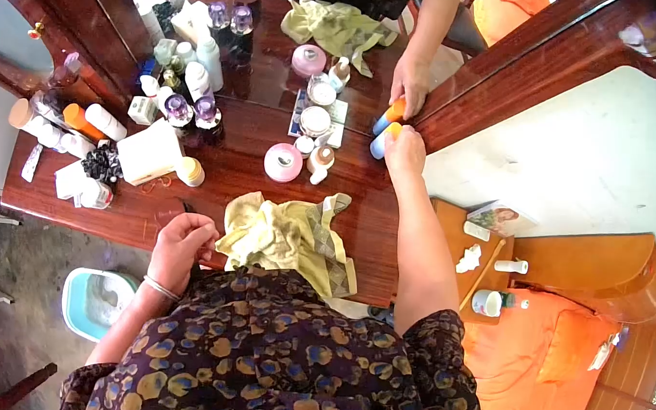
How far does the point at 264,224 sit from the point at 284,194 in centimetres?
11.9

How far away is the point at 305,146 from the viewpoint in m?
0.620

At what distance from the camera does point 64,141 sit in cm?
43.1

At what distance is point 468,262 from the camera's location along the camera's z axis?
1041 mm

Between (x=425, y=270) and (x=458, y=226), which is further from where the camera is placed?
(x=458, y=226)

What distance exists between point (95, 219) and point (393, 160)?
63.3 cm

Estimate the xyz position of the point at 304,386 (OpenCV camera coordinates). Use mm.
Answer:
(-13, 142, 204)

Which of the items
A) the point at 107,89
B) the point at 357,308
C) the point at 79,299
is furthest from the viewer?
the point at 357,308

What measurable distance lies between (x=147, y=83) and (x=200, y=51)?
0.424 feet

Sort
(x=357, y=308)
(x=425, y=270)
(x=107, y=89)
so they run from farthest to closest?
(x=357, y=308), (x=107, y=89), (x=425, y=270)

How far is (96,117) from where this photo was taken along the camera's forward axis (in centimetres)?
42.3

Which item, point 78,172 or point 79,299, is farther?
point 79,299

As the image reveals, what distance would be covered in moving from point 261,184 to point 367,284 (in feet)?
1.069

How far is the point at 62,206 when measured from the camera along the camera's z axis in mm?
484

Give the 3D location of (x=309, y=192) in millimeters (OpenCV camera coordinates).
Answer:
(-42, -29, 685)

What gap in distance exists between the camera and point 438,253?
40.1 cm

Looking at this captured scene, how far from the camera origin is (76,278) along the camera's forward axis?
91.8cm

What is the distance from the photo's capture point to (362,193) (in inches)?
27.44

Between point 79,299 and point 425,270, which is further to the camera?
point 79,299

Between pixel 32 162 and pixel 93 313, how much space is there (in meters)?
0.867

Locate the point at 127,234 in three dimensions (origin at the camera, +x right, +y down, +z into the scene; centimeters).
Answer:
(-44.1, 5.5, 55.2)

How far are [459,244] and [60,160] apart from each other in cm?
128.0

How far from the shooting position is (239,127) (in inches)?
25.36
